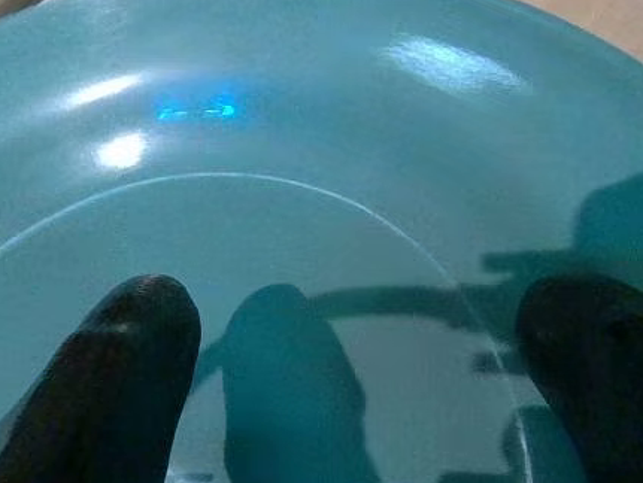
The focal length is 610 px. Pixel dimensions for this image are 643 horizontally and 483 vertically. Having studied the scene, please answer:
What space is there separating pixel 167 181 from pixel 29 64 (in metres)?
0.045

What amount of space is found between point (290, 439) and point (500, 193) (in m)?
0.059

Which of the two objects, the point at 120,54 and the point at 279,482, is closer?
the point at 279,482

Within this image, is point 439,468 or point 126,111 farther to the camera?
point 126,111

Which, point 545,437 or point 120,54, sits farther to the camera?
point 120,54

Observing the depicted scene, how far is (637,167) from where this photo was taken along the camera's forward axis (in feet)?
0.345

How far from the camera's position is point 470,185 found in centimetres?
11.7

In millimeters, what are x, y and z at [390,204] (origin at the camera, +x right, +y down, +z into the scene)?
(14, -7, 124)

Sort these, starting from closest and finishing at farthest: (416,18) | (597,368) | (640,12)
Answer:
1. (597,368)
2. (416,18)
3. (640,12)

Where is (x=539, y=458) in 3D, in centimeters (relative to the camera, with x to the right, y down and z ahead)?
(3.4, 3.4, 9.5)

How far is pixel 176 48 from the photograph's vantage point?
0.469 ft

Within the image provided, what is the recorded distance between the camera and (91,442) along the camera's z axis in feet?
0.208

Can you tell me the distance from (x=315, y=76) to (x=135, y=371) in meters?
0.082

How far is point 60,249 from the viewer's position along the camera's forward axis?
13.6 cm

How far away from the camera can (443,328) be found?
0.362 feet

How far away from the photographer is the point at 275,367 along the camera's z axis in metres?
0.113

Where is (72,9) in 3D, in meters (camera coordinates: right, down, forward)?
(-0.060, -0.056, 0.147)

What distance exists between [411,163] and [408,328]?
3.4cm

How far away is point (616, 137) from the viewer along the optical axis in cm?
10.8

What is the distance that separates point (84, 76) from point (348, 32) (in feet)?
0.209

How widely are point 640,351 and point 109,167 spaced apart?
117 mm

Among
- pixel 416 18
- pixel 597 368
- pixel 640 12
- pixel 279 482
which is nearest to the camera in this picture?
pixel 597 368

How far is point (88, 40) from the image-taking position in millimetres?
145
